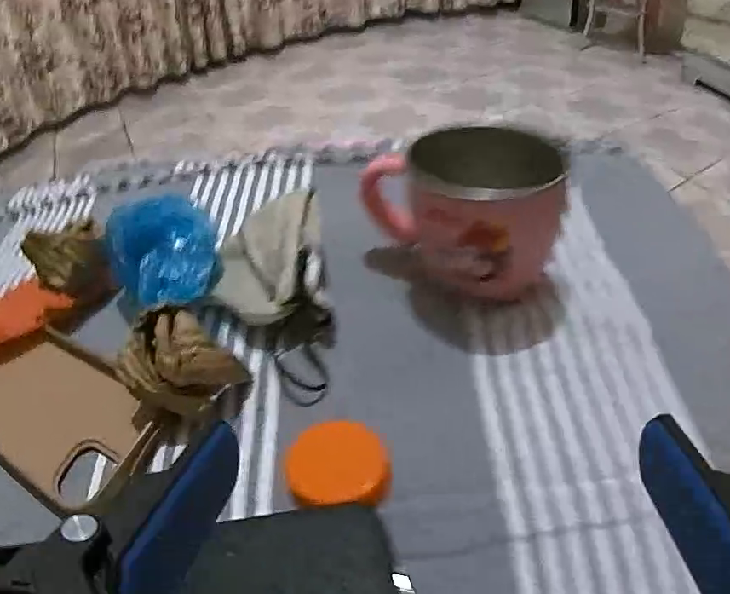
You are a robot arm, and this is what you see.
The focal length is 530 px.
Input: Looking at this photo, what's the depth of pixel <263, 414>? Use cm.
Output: 22.4 centimeters.
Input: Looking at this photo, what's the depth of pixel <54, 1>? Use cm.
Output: 159.1 centimeters.
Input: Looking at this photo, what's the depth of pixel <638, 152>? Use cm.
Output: 130.4 centimeters.
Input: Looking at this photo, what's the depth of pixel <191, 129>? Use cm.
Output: 168.2 centimeters.
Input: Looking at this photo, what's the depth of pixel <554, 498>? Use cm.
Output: 17.8 centimeters.
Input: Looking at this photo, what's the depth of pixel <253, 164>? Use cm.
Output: 37.7 centimeters.
